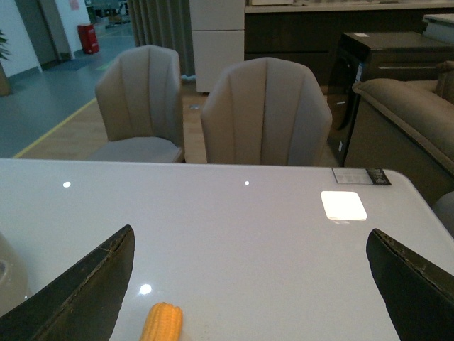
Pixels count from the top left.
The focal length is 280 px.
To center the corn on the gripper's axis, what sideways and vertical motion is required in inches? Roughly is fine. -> 4 in left / 11 in down
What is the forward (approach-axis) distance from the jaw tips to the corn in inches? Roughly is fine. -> 6 in
